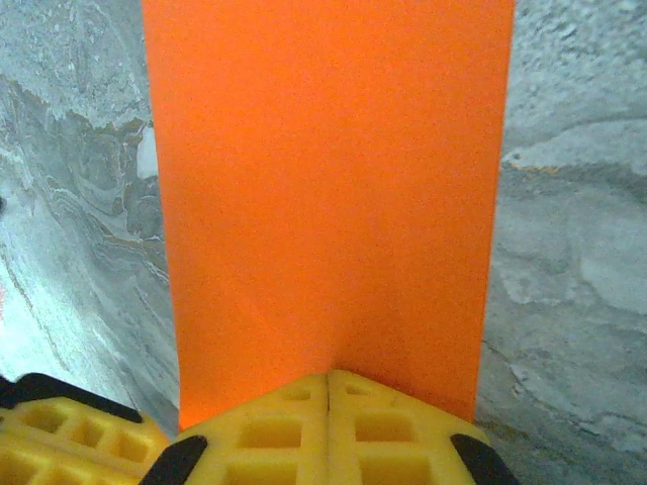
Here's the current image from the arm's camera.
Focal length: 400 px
- pixel (247, 53) depth: 9.2 cm
- pixel (218, 274) compared to pixel (284, 118), nearer: pixel (284, 118)
- distance camera to the sheet at (329, 182): 8.4 cm
- pixel (391, 166) depth estimate: 7.5 cm
